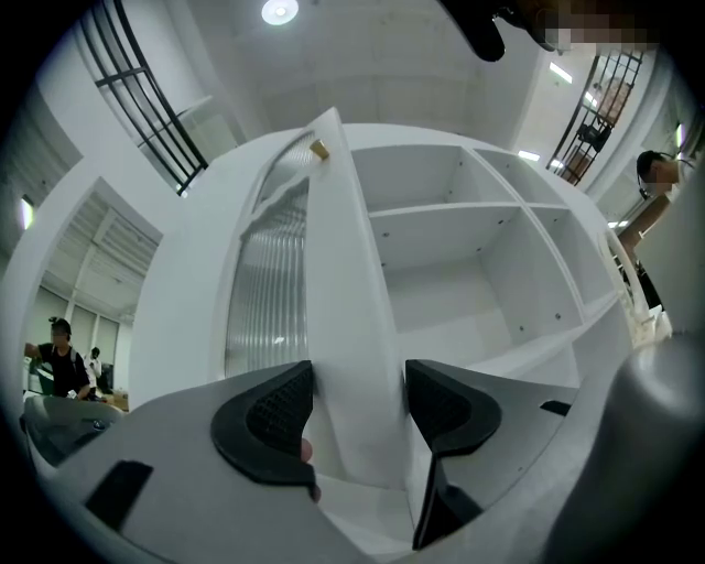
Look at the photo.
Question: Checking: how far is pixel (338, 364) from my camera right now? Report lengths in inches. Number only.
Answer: 3.6

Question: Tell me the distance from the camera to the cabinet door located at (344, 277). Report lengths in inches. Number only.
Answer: 4.2

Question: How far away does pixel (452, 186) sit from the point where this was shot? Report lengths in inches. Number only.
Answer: 21.6

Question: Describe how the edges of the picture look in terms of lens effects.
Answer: The view is strongly curved by a wide-angle lens, and the corners fade to black.

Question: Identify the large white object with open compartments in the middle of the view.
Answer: It is a white cabinet with shelves.

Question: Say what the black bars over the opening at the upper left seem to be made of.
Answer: Metal, painted black

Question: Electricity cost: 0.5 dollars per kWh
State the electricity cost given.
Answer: The electricity cost is 0.5 dollars per kWh.

